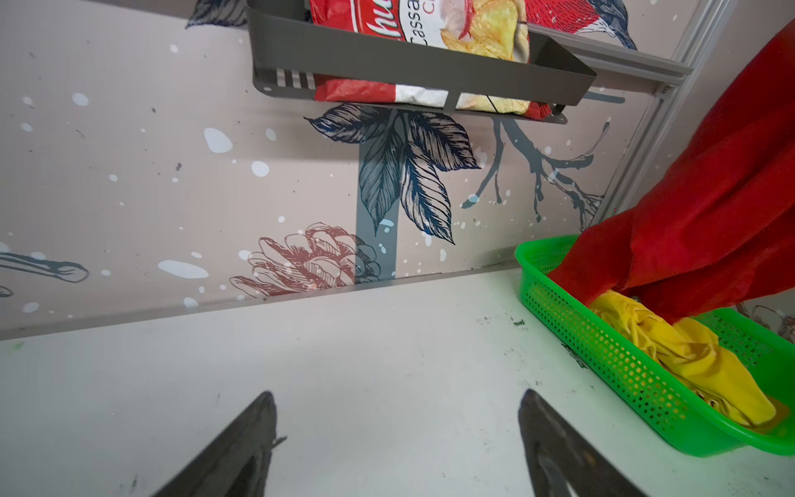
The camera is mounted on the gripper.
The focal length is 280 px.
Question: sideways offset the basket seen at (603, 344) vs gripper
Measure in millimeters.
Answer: right: 306

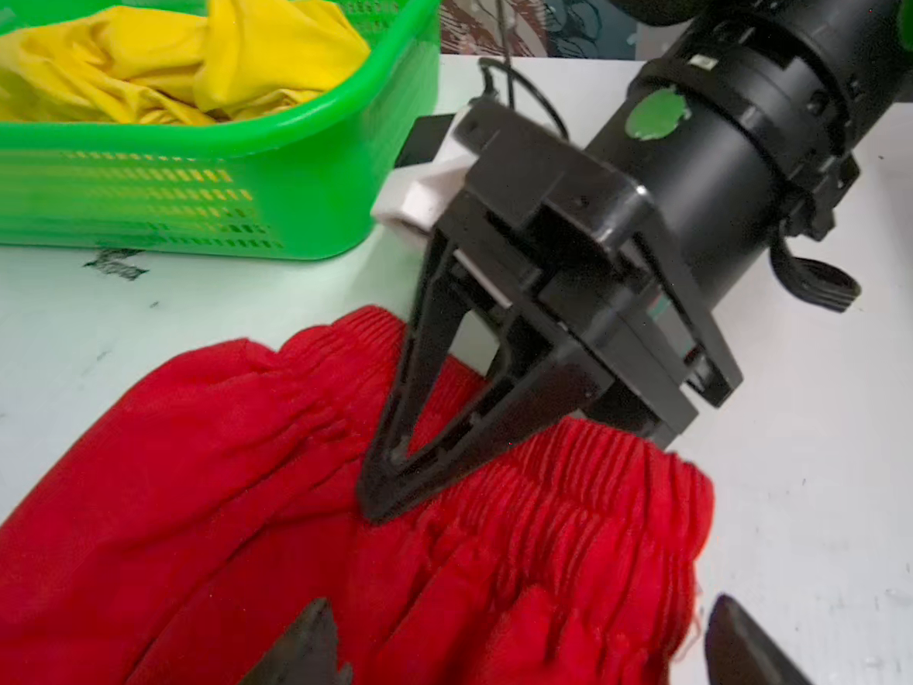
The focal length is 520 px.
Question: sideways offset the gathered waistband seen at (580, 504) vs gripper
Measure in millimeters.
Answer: right: 18

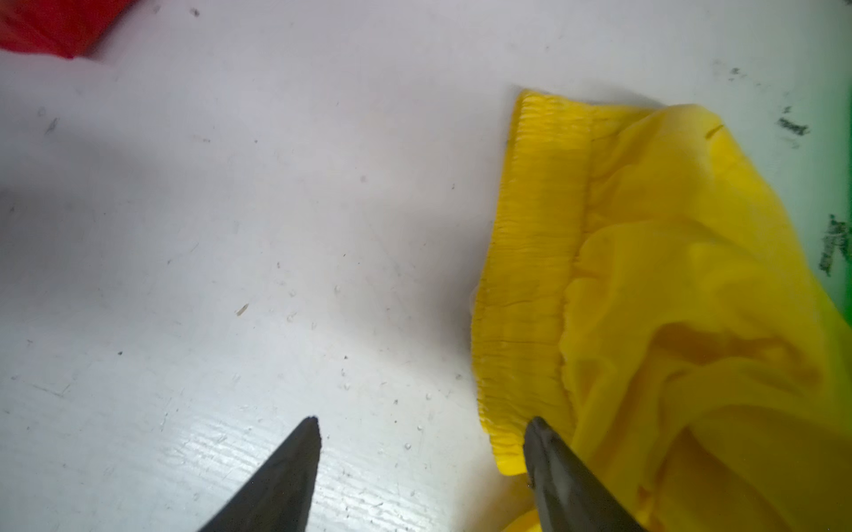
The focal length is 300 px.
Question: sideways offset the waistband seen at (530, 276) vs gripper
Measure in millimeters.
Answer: right: 66

